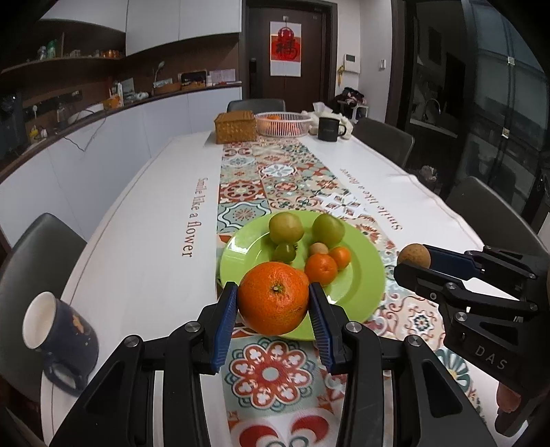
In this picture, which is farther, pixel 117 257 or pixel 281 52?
pixel 281 52

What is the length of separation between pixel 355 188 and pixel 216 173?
35.5 centimetres

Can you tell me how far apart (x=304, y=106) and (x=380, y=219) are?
2185mm

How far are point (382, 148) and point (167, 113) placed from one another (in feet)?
5.515

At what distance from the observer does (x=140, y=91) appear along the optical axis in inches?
55.50

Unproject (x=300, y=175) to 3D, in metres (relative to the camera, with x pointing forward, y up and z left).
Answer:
(0.515, 0.146, -0.071)

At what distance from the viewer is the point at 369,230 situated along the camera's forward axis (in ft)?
1.156

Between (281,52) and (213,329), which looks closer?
(213,329)

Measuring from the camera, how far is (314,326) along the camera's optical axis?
9.6cm

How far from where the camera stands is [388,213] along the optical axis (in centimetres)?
39.6

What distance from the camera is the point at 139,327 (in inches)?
8.15

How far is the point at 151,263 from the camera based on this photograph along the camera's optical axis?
0.950ft

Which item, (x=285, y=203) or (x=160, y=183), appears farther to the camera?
(x=160, y=183)

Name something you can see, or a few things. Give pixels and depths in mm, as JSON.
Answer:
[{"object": "wicker box", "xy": [235, 126], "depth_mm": 712}, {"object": "dark mug", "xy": [330, 129], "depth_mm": 750}, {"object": "white basket", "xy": [283, 124], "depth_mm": 764}, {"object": "patterned runner", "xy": [272, 375], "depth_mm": 178}]

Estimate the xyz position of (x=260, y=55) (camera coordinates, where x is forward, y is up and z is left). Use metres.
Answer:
(1.597, 1.822, 0.130)

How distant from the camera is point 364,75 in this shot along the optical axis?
159.4 centimetres

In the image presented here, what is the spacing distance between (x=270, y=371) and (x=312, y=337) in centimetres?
5.6

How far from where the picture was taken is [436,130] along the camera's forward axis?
1569 mm
